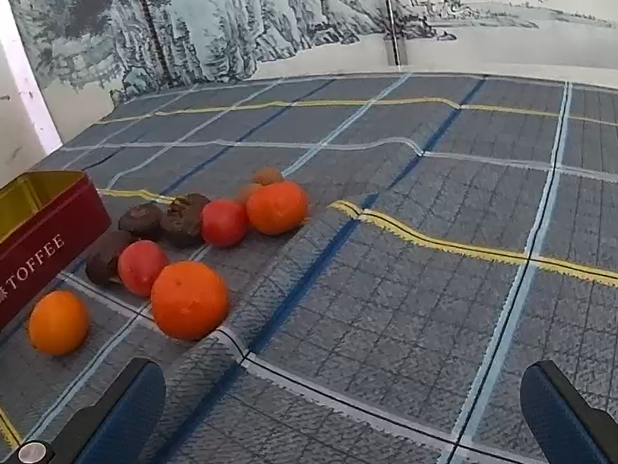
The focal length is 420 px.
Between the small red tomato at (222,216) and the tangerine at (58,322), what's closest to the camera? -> tangerine
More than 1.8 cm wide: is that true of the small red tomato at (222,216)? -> yes
